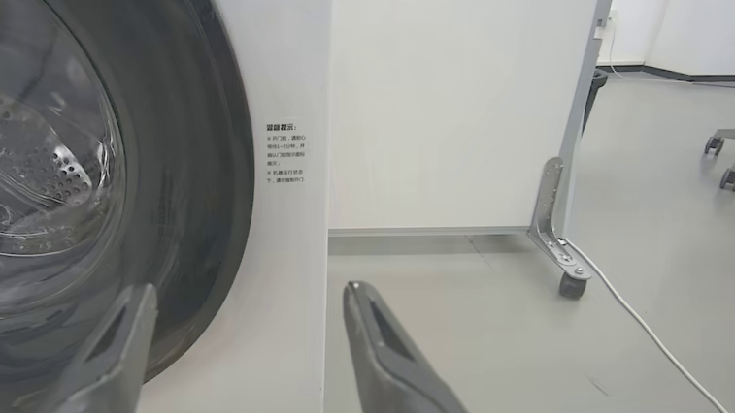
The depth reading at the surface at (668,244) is 1131 mm.
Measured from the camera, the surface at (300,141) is 348 mm away.
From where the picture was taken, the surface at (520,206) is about 1103 mm away.
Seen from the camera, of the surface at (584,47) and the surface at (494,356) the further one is the surface at (584,47).
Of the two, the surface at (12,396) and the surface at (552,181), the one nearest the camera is the surface at (12,396).
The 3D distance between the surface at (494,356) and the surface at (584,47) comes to 580 mm.
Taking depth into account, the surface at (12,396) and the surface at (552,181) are 1009 mm apart.
